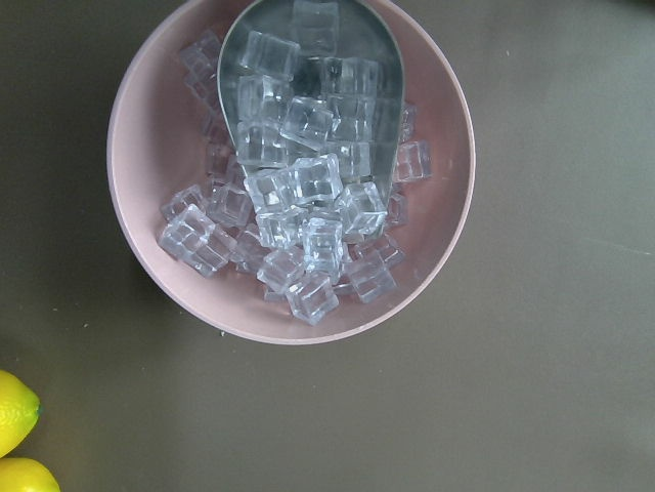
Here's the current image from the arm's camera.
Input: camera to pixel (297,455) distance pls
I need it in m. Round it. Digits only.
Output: 0.38
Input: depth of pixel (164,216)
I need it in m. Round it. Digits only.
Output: 0.29
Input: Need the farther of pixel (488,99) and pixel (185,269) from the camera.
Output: pixel (488,99)
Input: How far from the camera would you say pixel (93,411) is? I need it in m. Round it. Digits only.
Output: 0.36
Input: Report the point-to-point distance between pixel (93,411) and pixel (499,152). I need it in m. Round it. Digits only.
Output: 0.37
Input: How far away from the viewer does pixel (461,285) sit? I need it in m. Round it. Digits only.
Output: 0.38
